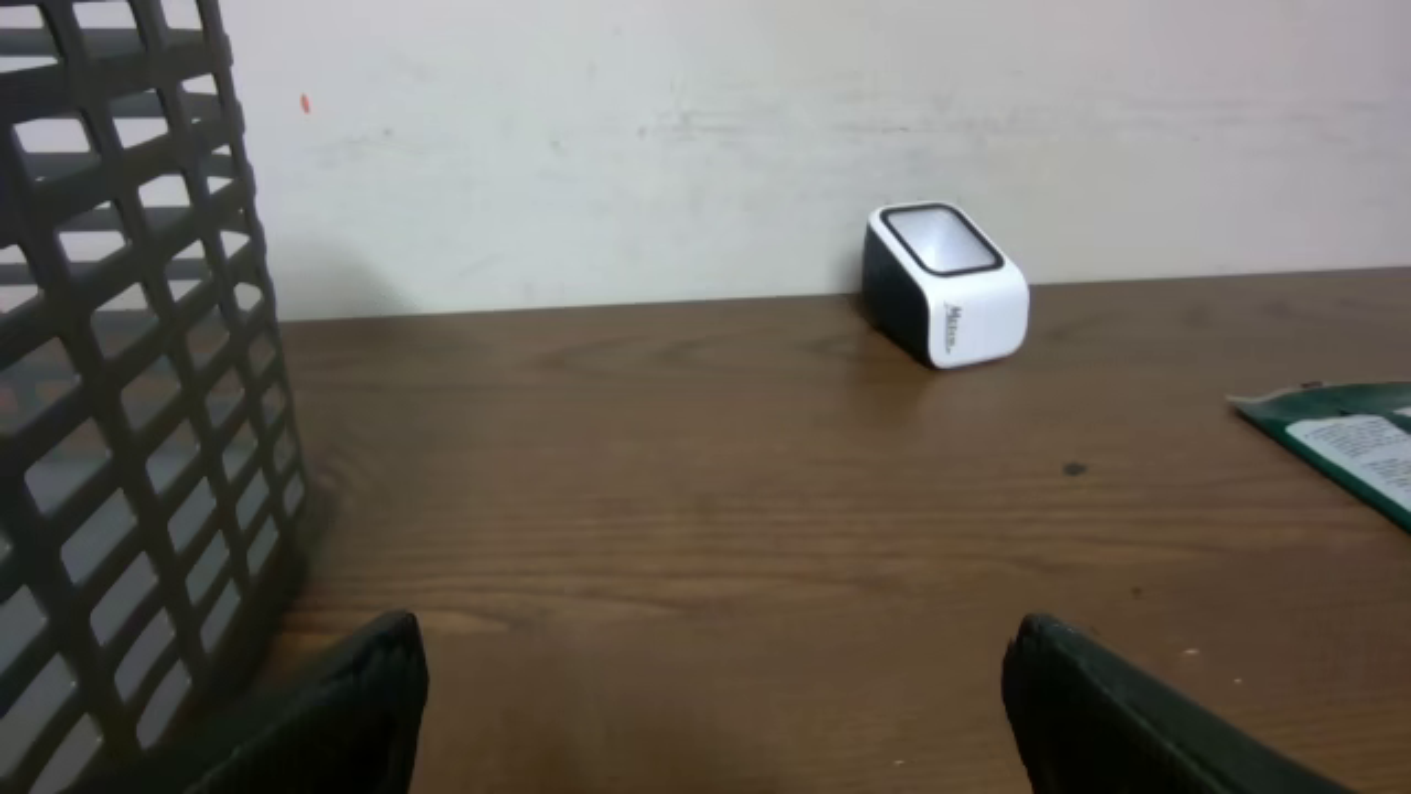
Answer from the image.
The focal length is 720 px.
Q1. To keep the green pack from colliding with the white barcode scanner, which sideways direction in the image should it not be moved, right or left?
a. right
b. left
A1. b

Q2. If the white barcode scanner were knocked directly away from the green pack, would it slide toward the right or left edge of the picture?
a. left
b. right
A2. a

